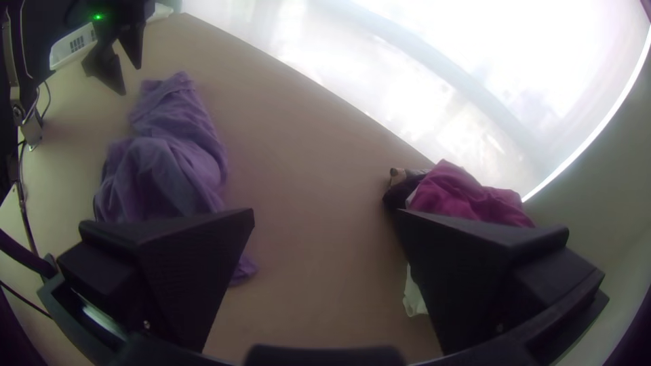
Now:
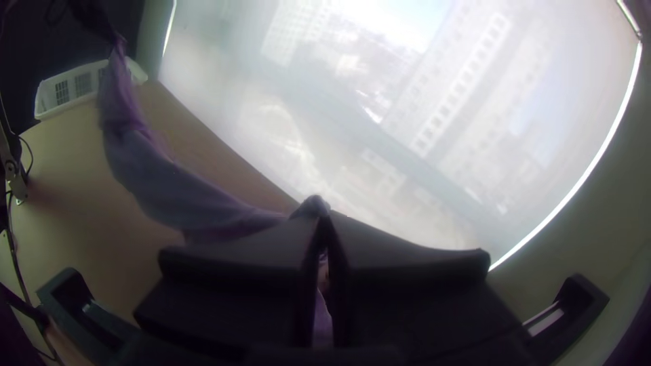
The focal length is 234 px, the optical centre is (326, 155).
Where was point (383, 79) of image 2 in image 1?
out of view
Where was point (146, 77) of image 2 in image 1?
[171, 10]
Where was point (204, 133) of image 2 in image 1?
[242, 47]
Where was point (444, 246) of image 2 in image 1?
[491, 162]
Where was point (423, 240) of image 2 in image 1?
[471, 155]
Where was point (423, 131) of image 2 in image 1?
[469, 36]
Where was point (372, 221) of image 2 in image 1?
[420, 133]
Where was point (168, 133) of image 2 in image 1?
[203, 49]
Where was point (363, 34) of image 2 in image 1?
out of view
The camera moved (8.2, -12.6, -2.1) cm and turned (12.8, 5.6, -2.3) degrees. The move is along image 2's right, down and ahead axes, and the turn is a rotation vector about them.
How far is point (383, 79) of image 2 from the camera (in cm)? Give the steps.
Same point in image 1: out of view, so can't triangulate
Depth by eye ≈ 61.4 cm
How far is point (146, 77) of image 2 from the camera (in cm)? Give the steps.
Same point in image 1: (171, 10)
Lens distortion: too large to triangulate
Depth by eye ≈ 70.5 cm
